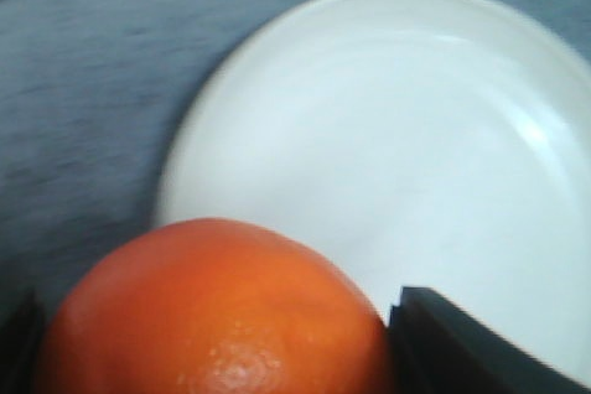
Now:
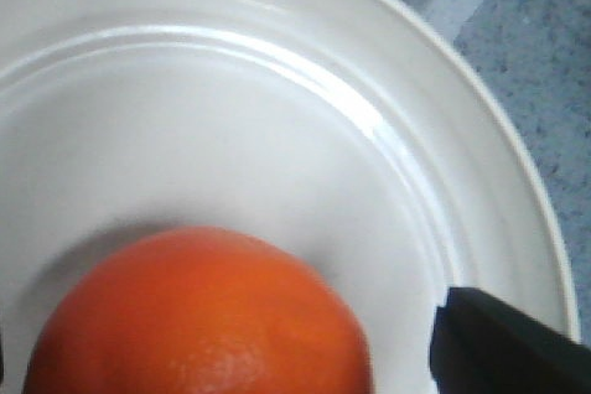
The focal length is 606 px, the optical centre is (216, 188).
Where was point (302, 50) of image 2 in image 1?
[497, 83]
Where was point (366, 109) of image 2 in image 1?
[533, 131]
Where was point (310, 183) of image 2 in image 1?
[487, 175]
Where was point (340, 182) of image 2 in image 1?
[507, 178]
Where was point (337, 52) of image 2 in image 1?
[520, 88]
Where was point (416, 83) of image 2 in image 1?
[573, 117]
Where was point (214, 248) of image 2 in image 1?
moved
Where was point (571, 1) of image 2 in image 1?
out of view
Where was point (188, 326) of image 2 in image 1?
moved
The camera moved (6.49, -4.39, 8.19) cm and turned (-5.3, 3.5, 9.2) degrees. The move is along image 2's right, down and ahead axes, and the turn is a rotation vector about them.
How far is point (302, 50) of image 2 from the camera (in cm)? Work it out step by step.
Same point in image 1: (497, 83)
Lens distortion: small
Without the rotation = (497, 83) rotated by (5.3, -3.5, -9.2) degrees = (435, -13)
Shift in x = 435 - 302 = 133 px
Pixels from centre = 435 - 216 = 219 px
Depth = (focal length × move right - pixels from centre × move ahead) / shift = (606 × 6.49 - 219 × 8.19) / 133 = (3932.94 - 1793.61) / 133 = 2139.33 / 133 = 16.1 cm
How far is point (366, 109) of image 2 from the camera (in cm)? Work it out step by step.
Same point in image 1: (533, 131)
Lens distortion: small
Without the rotation = (533, 131) rotated by (5.3, -3.5, -9.2) degrees = (475, 30)
Shift in x = 475 - 366 = 109 px
Pixels from centre = 475 - 216 = 259 px
Depth = (focal length × move right - pixels from centre × move ahead) / shift = (606 × 6.49 - 259 × 8.19) / 109 = (3932.94 - 2121.21) / 109 = 1811.73 / 109 = 16.6 cm
